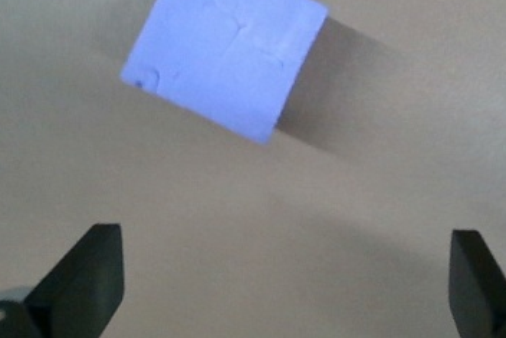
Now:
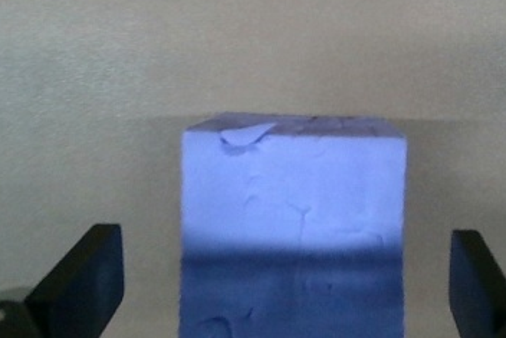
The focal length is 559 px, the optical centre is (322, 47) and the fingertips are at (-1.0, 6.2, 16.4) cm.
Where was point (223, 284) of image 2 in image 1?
[167, 50]
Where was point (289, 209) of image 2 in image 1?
[231, 20]
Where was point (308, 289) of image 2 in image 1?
[221, 76]
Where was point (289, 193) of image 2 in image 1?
[237, 10]
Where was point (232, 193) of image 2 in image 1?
out of view
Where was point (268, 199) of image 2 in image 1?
[221, 7]
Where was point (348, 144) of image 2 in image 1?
out of view
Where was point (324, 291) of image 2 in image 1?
[232, 82]
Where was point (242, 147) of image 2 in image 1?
out of view
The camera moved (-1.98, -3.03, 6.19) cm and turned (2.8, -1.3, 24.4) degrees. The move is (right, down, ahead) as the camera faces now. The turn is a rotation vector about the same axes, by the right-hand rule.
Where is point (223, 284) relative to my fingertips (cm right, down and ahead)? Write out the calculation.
Match in image 1: (167, 50)
Lens distortion: small
With the camera's turn undone = (167, 50) rotated by (-2.8, 1.3, -24.4) degrees = (200, 138)
Disparity in y = 138 - 284 = -146 px
Pixels from centre = 138 - 47 = 91 px
Depth = (focal length × move down - pixels from centre × move ahead) / disparity = (559 × (-3.03) - 91 × 6.19) / (-146) = (-1693.77 - 563.29) / (-146) = -2257.06 / (-146) = 15.5 cm
Right of the camera = (x - centre x) × depth / focal length = (223 - 322) × 15.5 / 559 = -2.7 cm
Down from the camera = (y - centre y) × depth / focal length = (284 - 47) × 15.5 / 559 = 6.6 cm
Offset = (right, down, depth) - fingertips = (-2.7, 6.6, 15.5) - (-1.0, 6.2, 16.4) = (-1.7, 0.4, -0.9) cm
Is that point where the fingertips would close? yes
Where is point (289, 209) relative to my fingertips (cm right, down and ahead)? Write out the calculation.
Match in image 1: (231, 20)
Lens distortion: small
With the camera's turn undone = (231, 20) rotated by (-2.8, 1.3, -24.4) degrees = (246, 84)
Disparity in y = 84 - 209 = -125 px
Pixels from centre = 84 - 47 = 37 px
Depth = (focal length × move down - pixels from centre × move ahead) / disparity = (559 × (-3.03) - 37 × 6.19) / (-125) = (-1693.77 - 229.03) / (-125) = -1922.8 / (-125) = 15.4 cm
Right of the camera = (x - centre x) × depth / focal length = (289 - 322) × 15.4 / 559 = -0.9 cm
Down from the camera = (y - centre y) × depth / focal length = (209 - 47) × 15.4 / 559 = 4.5 cm
Offset = (right, down, depth) - fingertips = (-0.9, 4.5, 15.4) - (-1.0, 6.2, 16.4) = (0.1, -1.7, -1.0) cm
Is that point where the fingertips would close? no
